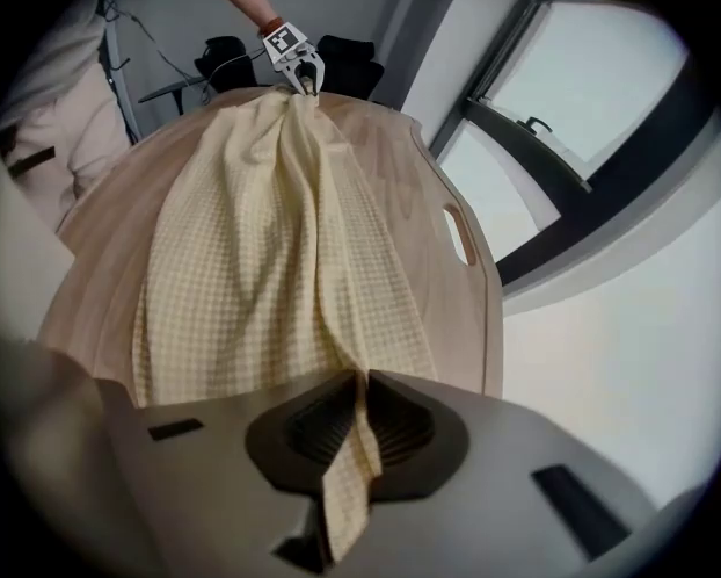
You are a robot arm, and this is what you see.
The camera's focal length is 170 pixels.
Out of the spot at pixel (362, 310) and the spot at pixel (303, 144), which is closer in?
A. the spot at pixel (362, 310) B. the spot at pixel (303, 144)
A.
Out of the spot at pixel (330, 304) and the spot at pixel (342, 160), which is closer in?
A. the spot at pixel (330, 304) B. the spot at pixel (342, 160)
A.
Out of the spot at pixel (358, 180) and the spot at pixel (290, 405), which is closer in?
A. the spot at pixel (358, 180) B. the spot at pixel (290, 405)
B.
In this picture, how far from the camera is the spot at pixel (493, 376)?
A. 30 cm B. 43 cm C. 15 cm D. 21 cm
C.
How far does the spot at pixel (330, 304) sit from the spot at pixel (303, 144)?
A. 37 cm B. 21 cm
B.
I need the actual distance from the spot at pixel (342, 160) to the spot at pixel (362, 310), not the on-screen one.
A. 15 cm B. 23 cm
B.
Any idea how far the spot at pixel (290, 405) is from the spot at pixel (358, 180)?
A. 25 cm B. 54 cm C. 12 cm D. 5 cm
A.
